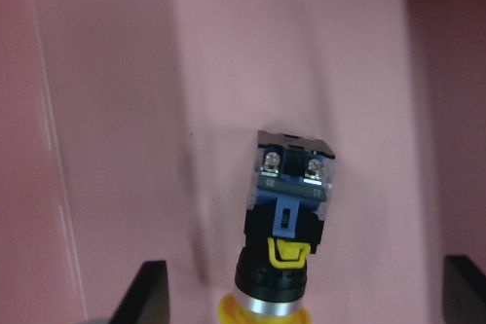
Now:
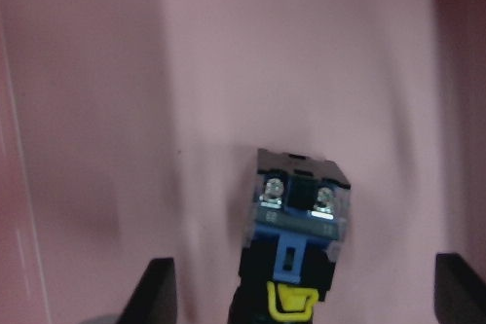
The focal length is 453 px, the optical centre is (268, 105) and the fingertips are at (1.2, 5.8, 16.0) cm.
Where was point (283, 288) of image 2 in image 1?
[281, 242]
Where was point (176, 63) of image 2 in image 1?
[187, 60]
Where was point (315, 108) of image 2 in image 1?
[306, 96]
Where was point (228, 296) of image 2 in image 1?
[235, 256]
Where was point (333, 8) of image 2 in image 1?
[321, 11]
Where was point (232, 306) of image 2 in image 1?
[239, 263]
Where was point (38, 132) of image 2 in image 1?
[70, 121]
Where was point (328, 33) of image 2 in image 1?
[317, 33]
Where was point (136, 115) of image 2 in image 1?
[154, 105]
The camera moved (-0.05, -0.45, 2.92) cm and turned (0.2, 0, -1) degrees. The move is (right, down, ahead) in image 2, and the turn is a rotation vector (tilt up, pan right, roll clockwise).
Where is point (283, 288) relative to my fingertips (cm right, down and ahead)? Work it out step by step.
Match in image 1: (281, 242)
Lens distortion: small
Corrected for the turn = (281, 242) rotated by (-0.2, 0, 1) degrees = (279, 244)
Shift in y = 244 − 288 = -44 px
Pixels from centre = 244 − 105 = 139 px
Depth = (focal length × move down − pixels from centre × move ahead) / shift = (453 × (-0.45) − 139 × 2.92) / (-44) = (-203.85 − 405.88) / (-44) = -609.73 / (-44) = 13.9 cm
Right of the camera = (x − centre x) × depth / focal length = (283 − 268) × 13.9 / 453 = 0.5 cm
Down from the camera = (y − centre y) × depth / focal length = (288 − 105) × 13.9 / 453 = 5.6 cm
Offset = (right, down, depth) − fingertips = (0.5, 5.6, 13.9) − (1.2, 5.8, 16.0) = (-0.7, -0.2, -2.1) cm
Between the fingers? yes
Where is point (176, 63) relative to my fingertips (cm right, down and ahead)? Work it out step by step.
Match in image 1: (187, 60)
Lens distortion: small
Corrected for the turn = (187, 60) rotated by (-0.2, 0, 1) degrees = (188, 60)
Shift in x = 188 − 176 = 12 px
Pixels from centre = 188 − 268 = -80 px
Depth = (focal length × move right − pixels from centre × move ahead) / shift = (453 × (-0.05) − (-80) × 2.92) / 12 = (-22.65 − (-233.6)) / 12 = 210.95 / 12 = 17.6 cm
Right of the camera = (x − centre x) × depth / focal length = (176 − 268) × 17.6 / 453 = -3.6 cm
Down from the camera = (y − centre y) × depth / focal length = (63 − 105) × 17.6 / 453 = -1.6 cm
Offset = (right, down, depth) − fingertips = (-3.6, -1.6, 17.6) − (1.2, 5.8, 16.0) = (-4.8, -7.4, 1.6) cm
Between the fingers? no
